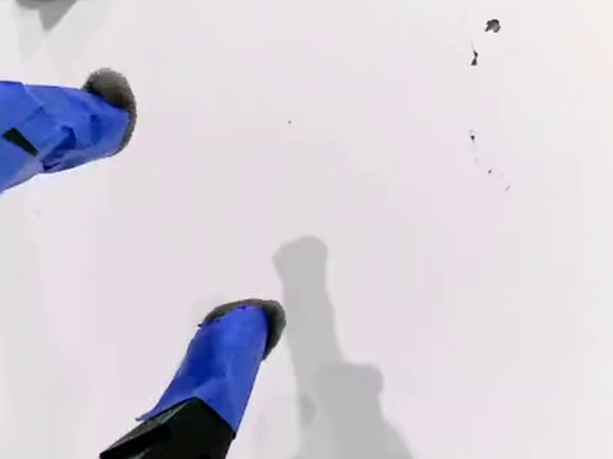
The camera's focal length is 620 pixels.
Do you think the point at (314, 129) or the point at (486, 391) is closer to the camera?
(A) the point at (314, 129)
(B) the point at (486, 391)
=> B
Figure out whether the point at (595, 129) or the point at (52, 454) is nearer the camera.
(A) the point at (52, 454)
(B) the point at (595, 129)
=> B
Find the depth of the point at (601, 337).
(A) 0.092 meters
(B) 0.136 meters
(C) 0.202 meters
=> B
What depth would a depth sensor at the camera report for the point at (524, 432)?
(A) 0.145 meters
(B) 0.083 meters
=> A
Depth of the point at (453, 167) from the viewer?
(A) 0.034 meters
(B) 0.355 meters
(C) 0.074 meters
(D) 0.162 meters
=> D
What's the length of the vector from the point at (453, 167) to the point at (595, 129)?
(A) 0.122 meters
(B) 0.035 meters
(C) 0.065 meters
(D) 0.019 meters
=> B
